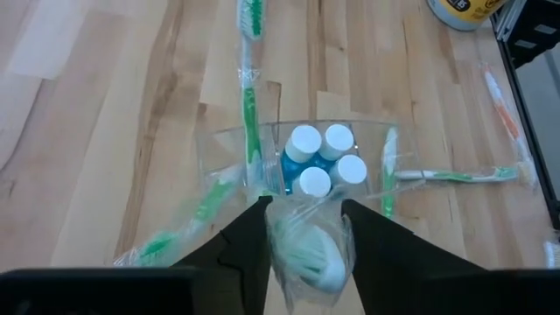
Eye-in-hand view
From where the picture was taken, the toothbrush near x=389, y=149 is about 33.3cm away.
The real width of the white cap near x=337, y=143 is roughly 1.9cm.
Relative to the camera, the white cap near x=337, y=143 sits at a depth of 20.8cm.
